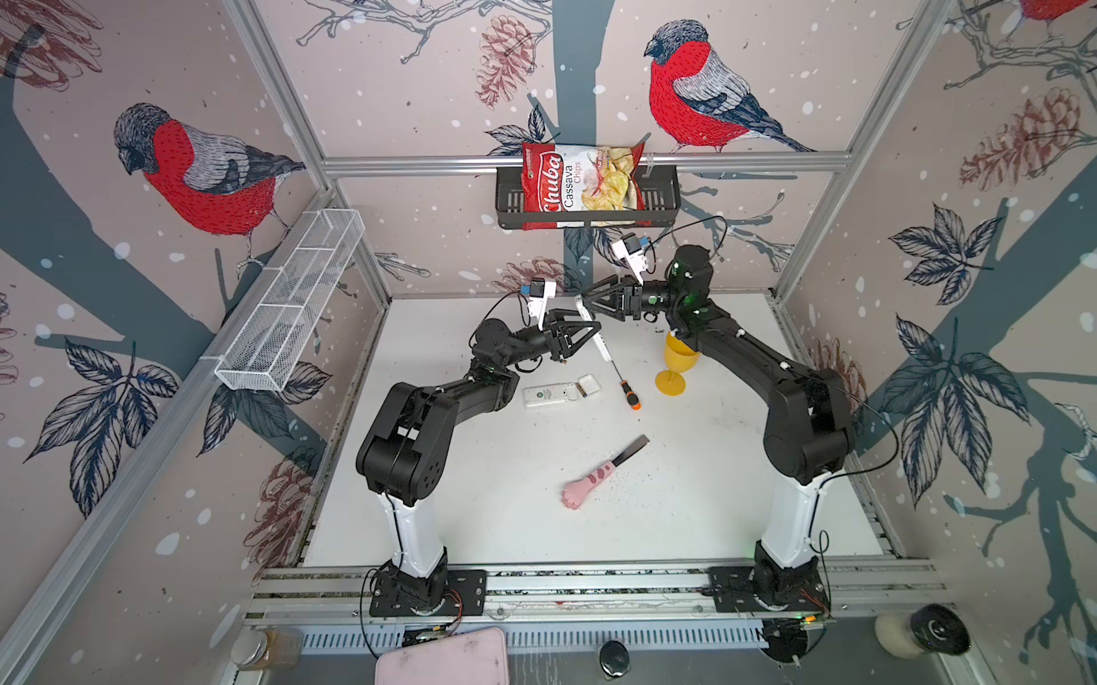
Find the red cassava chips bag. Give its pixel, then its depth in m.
(564, 186), 0.888 m
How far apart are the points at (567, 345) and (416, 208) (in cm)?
60.8
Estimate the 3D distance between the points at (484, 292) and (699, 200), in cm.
65.9
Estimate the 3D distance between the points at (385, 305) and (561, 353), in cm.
75.2
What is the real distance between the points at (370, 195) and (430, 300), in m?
0.333
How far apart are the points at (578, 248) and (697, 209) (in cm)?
33.1
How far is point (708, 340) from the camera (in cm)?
67.3
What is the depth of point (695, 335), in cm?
69.3
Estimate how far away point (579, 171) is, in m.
0.880
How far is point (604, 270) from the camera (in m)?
1.228
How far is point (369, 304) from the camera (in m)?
1.226
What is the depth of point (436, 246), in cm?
115.6
